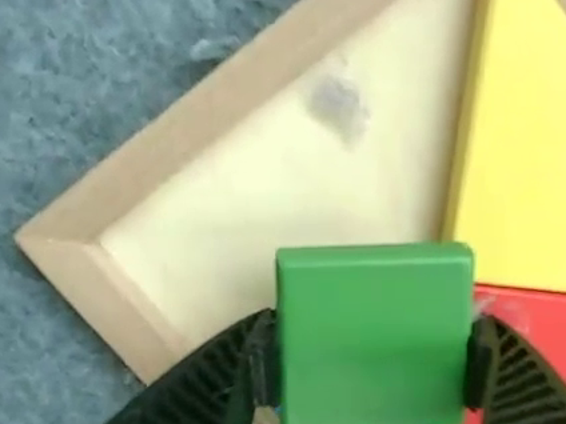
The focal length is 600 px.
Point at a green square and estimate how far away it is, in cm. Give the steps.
Position in the image: (375, 316)
Endpoints: (281, 341), (468, 336)
Size in pixels = √((468 − 281)² + (341 − 336)²) = 187 px
True size ≈ 3.4 cm
Depth = focal length × true size ÷ size in pixels = 600 × 3.4 ÷ 187 = 10.9 cm
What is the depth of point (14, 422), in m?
0.13
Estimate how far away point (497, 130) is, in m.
0.12
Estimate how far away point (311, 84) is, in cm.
12.2
